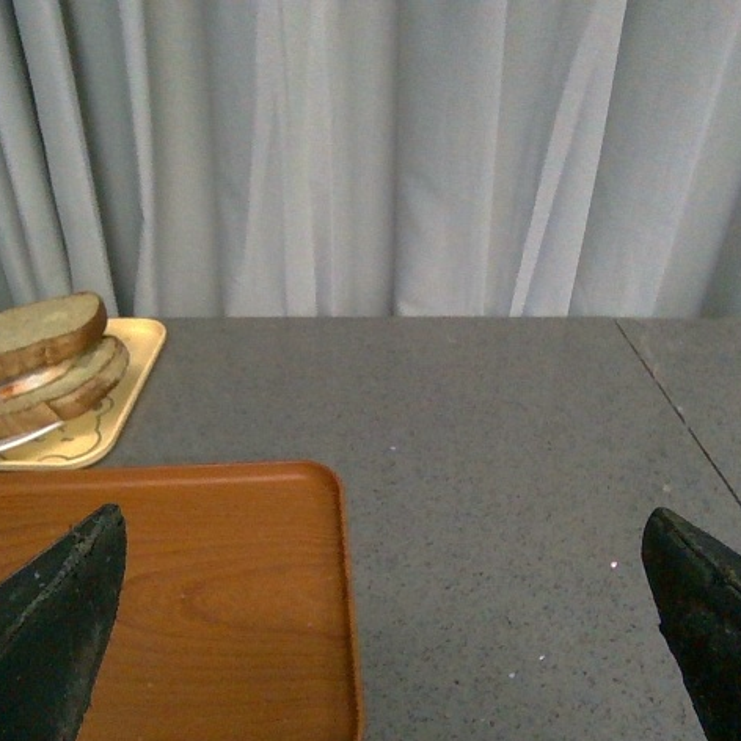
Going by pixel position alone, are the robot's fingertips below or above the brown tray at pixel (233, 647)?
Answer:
above
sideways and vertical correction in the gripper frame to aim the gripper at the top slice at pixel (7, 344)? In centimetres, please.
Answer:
left: 25.4 centimetres, down: 13.9 centimetres
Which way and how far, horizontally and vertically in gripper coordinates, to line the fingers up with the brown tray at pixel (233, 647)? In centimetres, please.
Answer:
left: 6.4 centimetres, down: 23.3 centimetres
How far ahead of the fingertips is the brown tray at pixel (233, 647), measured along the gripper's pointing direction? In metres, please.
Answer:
about 0.152 metres
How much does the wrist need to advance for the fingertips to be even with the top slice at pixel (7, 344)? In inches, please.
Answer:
about 13.5 inches
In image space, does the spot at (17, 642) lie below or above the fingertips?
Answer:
below
